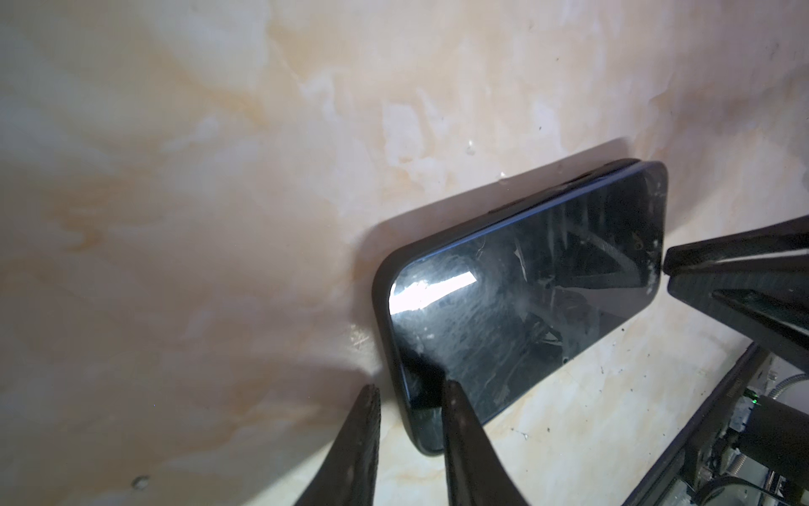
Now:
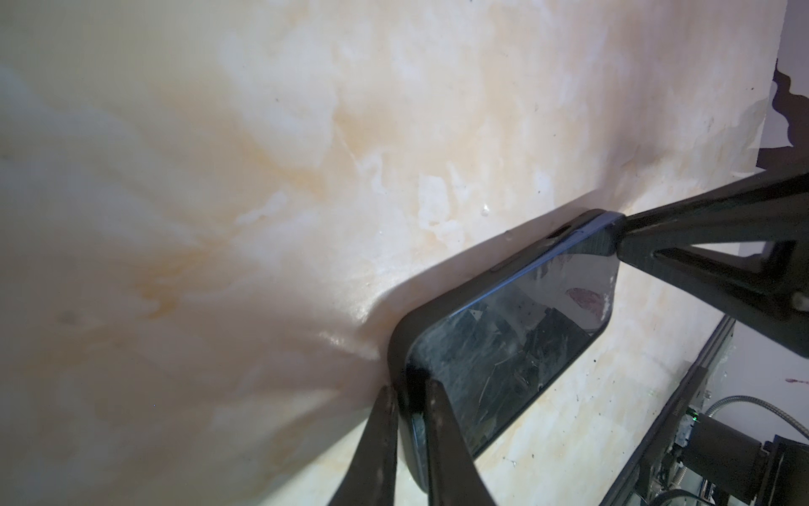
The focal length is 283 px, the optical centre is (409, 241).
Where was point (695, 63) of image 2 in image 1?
out of view
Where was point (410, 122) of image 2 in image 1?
[364, 38]
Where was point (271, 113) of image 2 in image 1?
[188, 22]
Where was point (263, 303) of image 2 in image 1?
[204, 241]
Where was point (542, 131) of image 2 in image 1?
[540, 53]
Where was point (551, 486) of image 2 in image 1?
[573, 464]
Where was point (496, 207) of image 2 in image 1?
[485, 144]
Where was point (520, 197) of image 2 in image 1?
[516, 133]
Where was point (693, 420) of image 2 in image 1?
[752, 403]
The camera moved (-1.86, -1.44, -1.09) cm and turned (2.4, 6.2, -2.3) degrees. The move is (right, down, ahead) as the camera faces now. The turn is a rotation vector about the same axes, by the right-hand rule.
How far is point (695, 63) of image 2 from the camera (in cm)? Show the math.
Same point in image 1: out of view, so can't triangulate
Depth ≈ 21.5 cm
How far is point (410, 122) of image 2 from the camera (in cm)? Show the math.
Same point in image 1: (364, 38)
Lens distortion: small, but non-square pixels can throw off triangulation
Depth ≈ 8.8 cm
